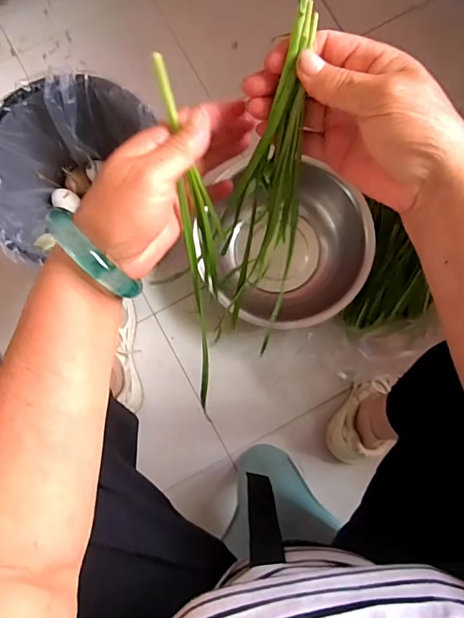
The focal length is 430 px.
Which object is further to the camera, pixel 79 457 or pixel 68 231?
pixel 79 457

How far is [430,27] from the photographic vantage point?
88.8cm

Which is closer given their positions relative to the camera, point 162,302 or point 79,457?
point 79,457

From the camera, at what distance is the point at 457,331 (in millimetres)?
277

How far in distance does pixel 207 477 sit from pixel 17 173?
1.982ft

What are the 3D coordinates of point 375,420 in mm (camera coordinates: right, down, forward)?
(231, 180, 700)

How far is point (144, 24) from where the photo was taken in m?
0.880

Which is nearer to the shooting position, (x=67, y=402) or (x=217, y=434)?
(x=67, y=402)

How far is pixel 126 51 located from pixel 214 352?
2.090 feet

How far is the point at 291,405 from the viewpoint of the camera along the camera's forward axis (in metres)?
0.828

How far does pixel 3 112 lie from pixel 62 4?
493mm

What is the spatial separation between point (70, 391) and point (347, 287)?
1.906 ft

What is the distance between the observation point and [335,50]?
256mm

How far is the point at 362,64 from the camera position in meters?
0.251

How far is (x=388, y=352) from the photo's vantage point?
2.377ft

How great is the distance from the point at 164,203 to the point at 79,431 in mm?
152

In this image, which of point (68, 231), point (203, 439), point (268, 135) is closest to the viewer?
point (68, 231)

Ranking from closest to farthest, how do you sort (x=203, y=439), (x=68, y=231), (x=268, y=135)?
(x=68, y=231)
(x=268, y=135)
(x=203, y=439)

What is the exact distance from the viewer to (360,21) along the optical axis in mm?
895

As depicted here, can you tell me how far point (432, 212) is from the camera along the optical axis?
0.257 meters

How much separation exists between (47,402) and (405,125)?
254 mm

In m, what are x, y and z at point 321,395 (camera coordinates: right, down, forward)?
(0.169, 0.163, 0.816)

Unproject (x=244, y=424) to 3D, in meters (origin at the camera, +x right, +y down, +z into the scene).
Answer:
(0.024, 0.221, 0.832)
